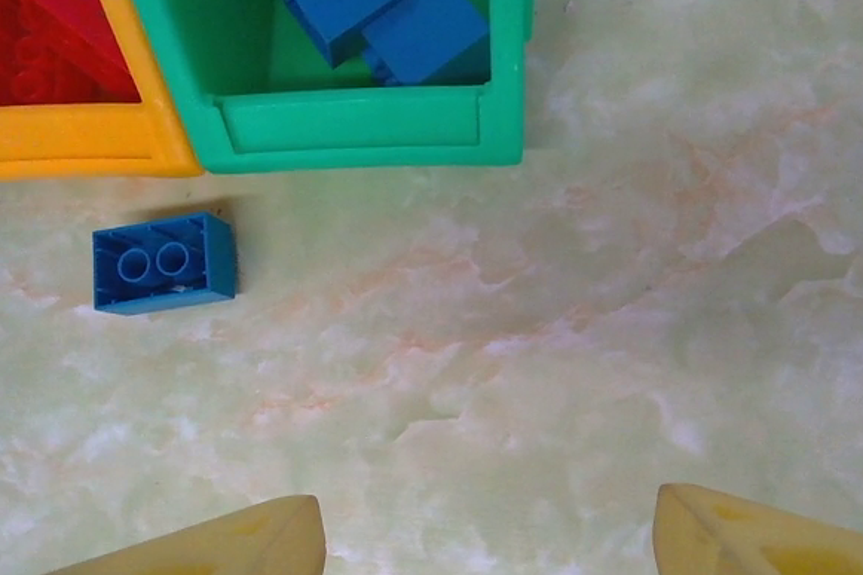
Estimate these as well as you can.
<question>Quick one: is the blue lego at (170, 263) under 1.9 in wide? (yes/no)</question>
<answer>yes</answer>
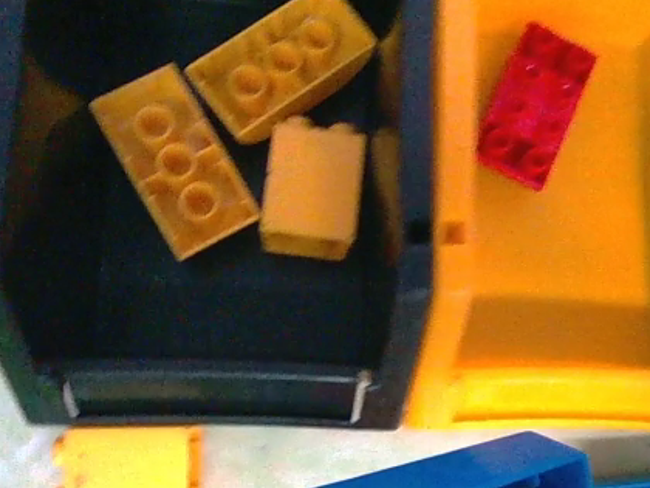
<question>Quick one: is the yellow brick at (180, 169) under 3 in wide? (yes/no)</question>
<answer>yes</answer>
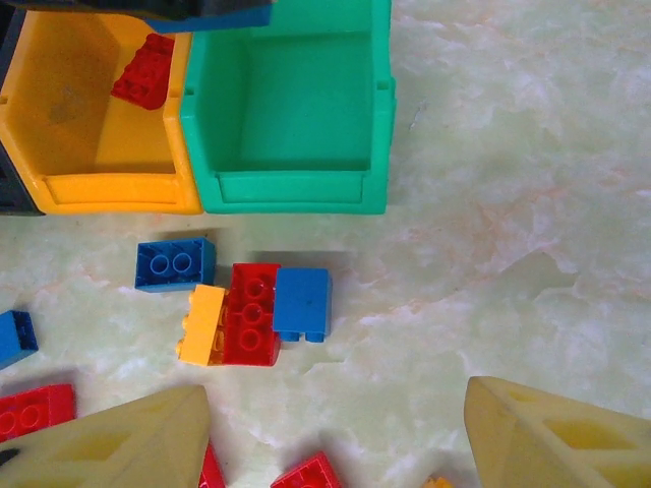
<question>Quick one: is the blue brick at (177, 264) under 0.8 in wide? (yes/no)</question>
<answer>no</answer>
